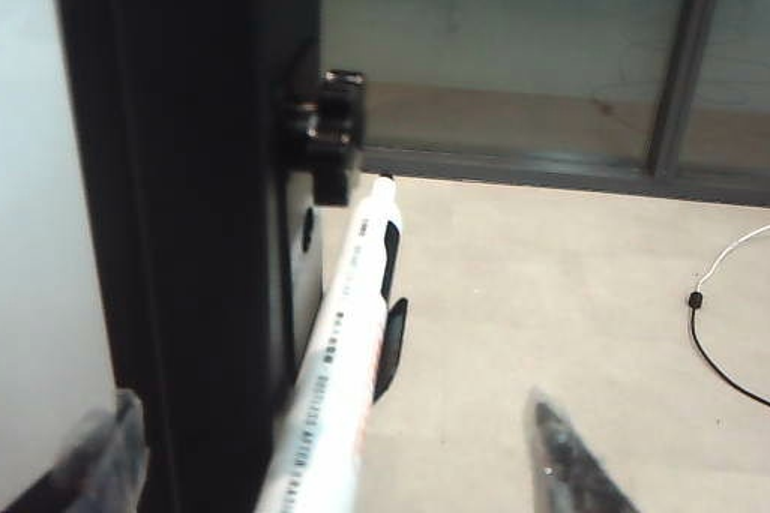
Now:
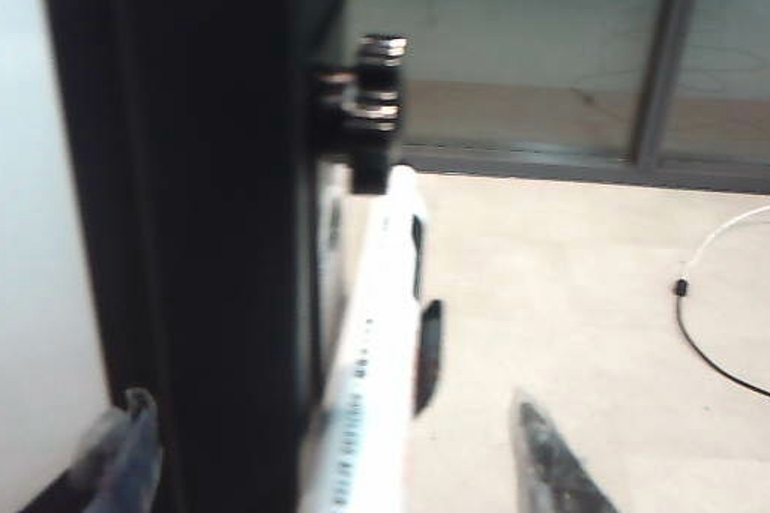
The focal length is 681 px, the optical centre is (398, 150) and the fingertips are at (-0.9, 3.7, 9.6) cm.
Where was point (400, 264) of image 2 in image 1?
[373, 266]
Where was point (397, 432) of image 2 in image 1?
[357, 409]
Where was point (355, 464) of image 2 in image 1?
[316, 434]
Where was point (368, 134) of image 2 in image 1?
[328, 155]
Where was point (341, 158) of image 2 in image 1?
[308, 174]
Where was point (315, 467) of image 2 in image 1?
[283, 435]
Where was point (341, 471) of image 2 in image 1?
[304, 440]
